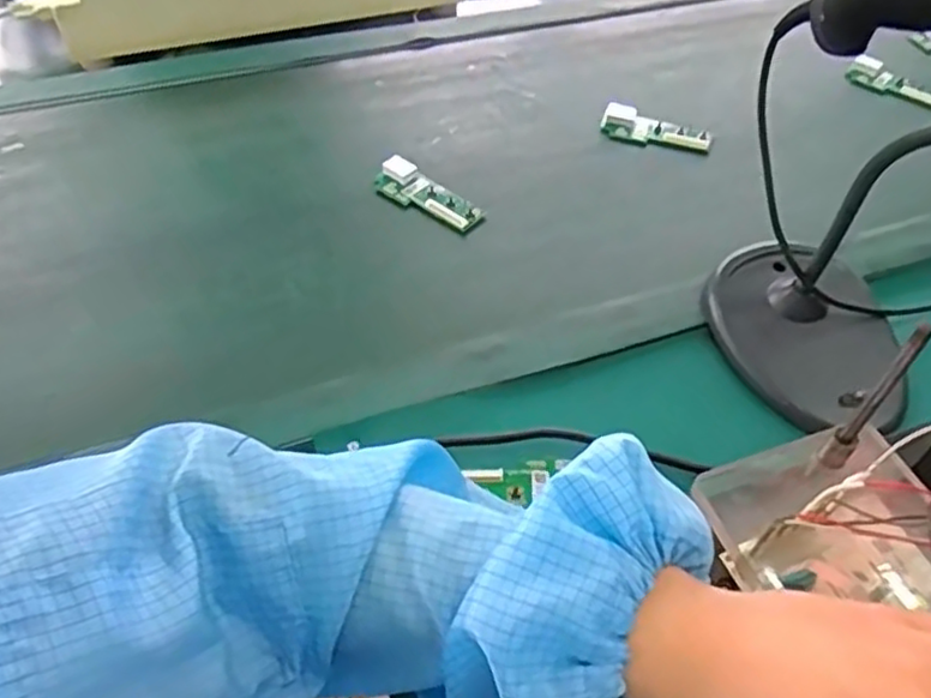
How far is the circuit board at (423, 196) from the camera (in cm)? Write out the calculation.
Opposite edges: (381, 165), (483, 220)
Real size ≈ 9.5 cm
Size in the image = √((483 − 381)² + (220 − 165)²) = 116 px
Focal length ≈ 780 px
Distance = focal length × real size / size in the image = 780 × 9.5 / 116 = 63.9 cm
